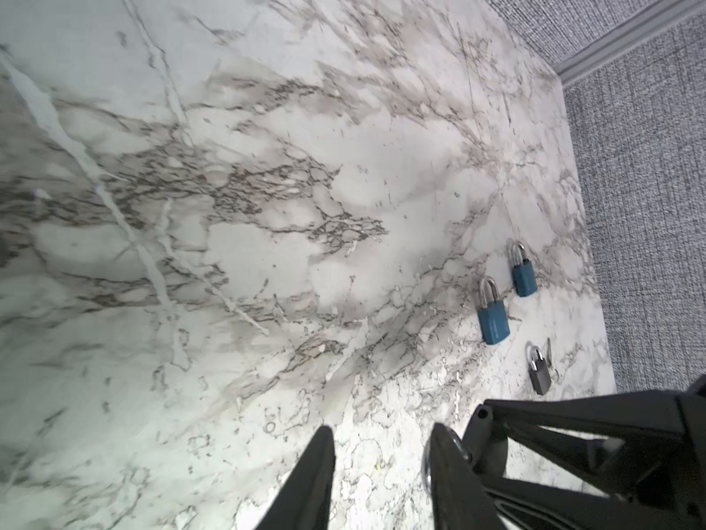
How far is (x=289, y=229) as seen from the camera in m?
0.19

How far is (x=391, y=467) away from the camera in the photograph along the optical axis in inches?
7.94

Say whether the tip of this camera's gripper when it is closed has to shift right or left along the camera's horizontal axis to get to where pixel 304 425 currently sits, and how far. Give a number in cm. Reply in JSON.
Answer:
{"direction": "left", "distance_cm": 3.5}

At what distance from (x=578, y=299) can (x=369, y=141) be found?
45.4 cm

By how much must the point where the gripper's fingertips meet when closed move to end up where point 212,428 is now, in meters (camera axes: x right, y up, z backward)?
(-0.075, -0.021, -0.055)

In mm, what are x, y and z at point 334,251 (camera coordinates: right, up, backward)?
(-11, 8, -203)

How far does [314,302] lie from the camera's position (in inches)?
7.41

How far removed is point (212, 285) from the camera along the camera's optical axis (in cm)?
15.8

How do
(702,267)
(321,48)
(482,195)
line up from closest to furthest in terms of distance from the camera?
(321,48)
(482,195)
(702,267)

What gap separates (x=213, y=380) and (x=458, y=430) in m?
0.20

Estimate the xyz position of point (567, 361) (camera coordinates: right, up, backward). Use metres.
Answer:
(0.313, -0.132, -0.402)

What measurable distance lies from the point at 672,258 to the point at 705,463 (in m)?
0.63

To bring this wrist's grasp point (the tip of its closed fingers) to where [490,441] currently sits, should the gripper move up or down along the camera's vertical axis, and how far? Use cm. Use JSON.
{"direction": "down", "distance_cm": 2.8}

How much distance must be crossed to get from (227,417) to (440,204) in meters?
0.23

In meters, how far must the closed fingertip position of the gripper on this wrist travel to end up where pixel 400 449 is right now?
0.14

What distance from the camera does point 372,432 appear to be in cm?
19.7

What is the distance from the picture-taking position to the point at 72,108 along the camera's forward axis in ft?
0.46

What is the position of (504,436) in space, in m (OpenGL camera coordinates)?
(0.080, -0.085, -0.148)

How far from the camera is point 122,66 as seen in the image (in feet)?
0.50

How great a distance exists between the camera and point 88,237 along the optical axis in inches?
5.32

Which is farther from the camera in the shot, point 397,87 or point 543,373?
point 543,373

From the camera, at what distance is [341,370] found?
0.19m

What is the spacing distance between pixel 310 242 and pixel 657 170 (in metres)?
0.71

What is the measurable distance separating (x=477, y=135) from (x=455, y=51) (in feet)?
0.31

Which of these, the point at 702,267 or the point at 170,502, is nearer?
the point at 170,502

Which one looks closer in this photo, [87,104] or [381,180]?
[87,104]

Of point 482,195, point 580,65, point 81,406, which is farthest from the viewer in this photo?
point 580,65
